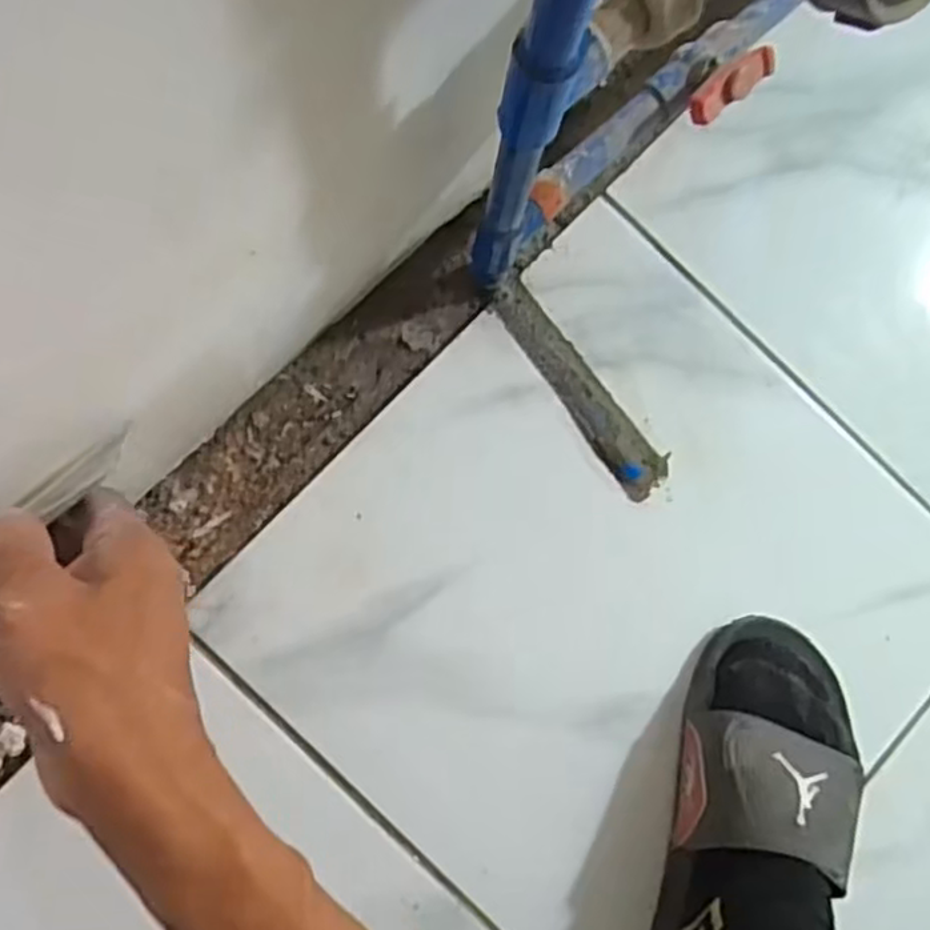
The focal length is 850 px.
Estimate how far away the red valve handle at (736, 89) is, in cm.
49.2
